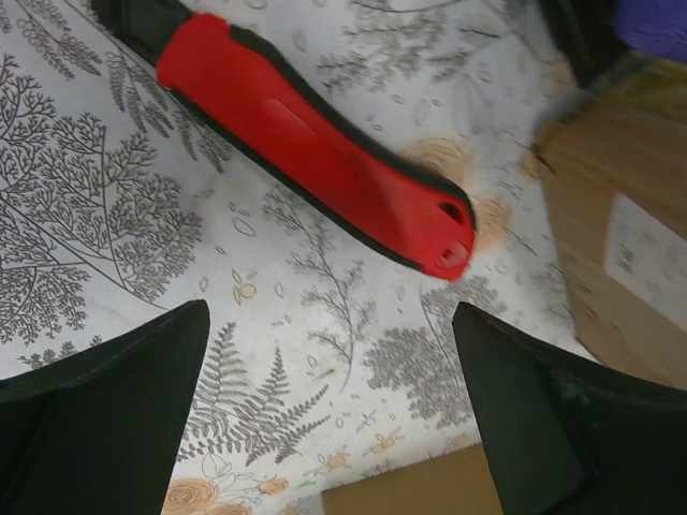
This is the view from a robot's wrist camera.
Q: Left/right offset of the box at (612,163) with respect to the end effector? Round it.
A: Just about 10 cm right.
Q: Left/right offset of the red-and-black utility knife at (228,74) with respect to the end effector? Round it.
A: Just about 3 cm left.
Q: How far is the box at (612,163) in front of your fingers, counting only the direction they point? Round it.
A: 4 cm or so.
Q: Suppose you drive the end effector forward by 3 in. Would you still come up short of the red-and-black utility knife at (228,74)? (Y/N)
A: N.
